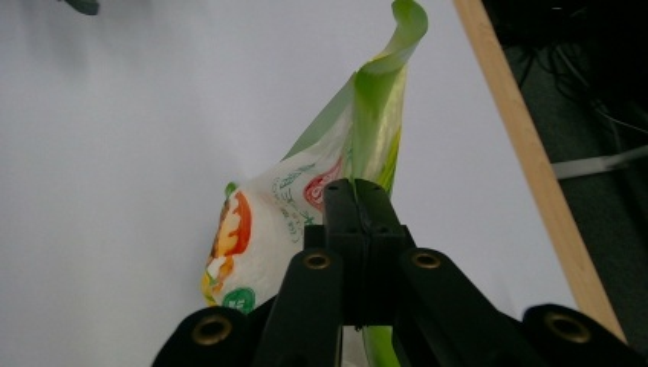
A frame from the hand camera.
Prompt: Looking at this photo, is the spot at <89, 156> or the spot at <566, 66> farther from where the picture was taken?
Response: The spot at <566, 66>.

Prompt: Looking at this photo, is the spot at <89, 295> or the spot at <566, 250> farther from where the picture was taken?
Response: The spot at <566, 250>.

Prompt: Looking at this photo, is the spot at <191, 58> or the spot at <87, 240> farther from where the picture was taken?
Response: The spot at <191, 58>.

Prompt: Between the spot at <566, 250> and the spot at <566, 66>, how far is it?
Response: 1599 millimeters.

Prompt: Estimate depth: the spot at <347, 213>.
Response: 91 millimeters.

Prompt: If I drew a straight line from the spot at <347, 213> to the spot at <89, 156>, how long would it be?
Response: 246 millimeters.

